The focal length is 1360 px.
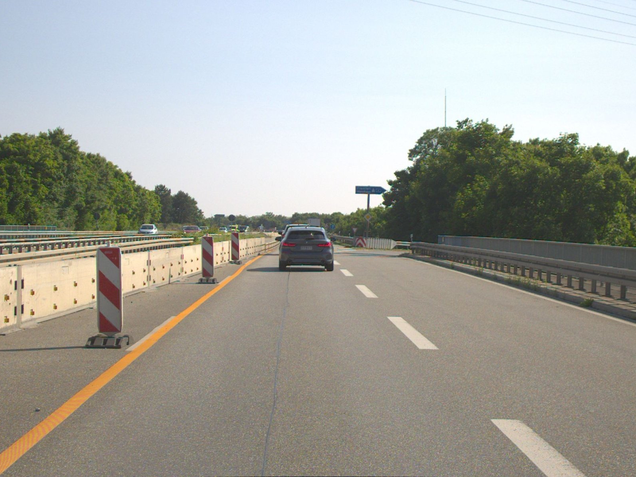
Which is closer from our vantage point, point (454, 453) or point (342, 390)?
point (454, 453)

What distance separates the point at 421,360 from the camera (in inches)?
602

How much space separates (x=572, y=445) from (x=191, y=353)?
688 centimetres

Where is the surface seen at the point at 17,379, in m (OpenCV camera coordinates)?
(-2.84, 1.32, 12.86)

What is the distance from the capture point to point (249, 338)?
1790 cm

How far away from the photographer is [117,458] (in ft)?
28.2

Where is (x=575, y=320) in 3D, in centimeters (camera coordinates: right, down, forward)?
(422, 135, 2240)

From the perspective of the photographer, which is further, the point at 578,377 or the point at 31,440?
the point at 578,377

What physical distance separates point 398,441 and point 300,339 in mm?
8260

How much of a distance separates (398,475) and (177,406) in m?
3.21

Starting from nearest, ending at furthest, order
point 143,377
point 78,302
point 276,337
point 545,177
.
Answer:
point 143,377 → point 276,337 → point 78,302 → point 545,177

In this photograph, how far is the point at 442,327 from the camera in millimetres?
20503

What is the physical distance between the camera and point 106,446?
909 cm

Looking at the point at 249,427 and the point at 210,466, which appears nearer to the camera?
the point at 210,466

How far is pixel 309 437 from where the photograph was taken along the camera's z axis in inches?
380

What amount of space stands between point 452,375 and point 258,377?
7.02 feet

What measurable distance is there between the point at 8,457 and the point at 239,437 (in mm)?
1751

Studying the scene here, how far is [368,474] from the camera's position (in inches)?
326

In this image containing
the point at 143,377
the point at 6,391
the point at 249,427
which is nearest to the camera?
the point at 249,427

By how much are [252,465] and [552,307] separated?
59.9 ft

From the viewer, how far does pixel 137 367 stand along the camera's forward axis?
14.0 meters

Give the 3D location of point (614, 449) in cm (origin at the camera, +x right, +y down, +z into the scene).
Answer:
(205, 145, 941)

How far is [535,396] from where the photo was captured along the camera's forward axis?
1237 centimetres
